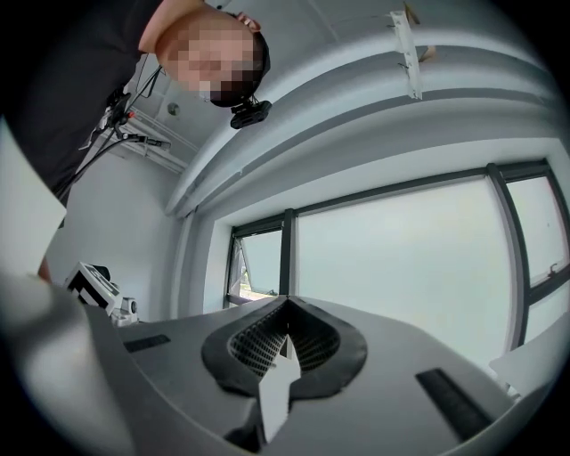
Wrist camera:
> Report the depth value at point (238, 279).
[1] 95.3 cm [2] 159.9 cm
[2] 159.9 cm
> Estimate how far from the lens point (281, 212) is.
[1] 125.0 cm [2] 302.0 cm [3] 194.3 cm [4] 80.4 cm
[1] 125.0 cm
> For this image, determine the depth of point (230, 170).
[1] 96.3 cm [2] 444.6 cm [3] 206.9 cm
[1] 96.3 cm
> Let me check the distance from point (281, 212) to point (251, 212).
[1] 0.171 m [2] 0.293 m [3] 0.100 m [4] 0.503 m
[2] 0.293 m
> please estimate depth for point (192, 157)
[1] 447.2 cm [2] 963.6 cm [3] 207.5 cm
[3] 207.5 cm
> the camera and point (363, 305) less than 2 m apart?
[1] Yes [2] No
[1] Yes
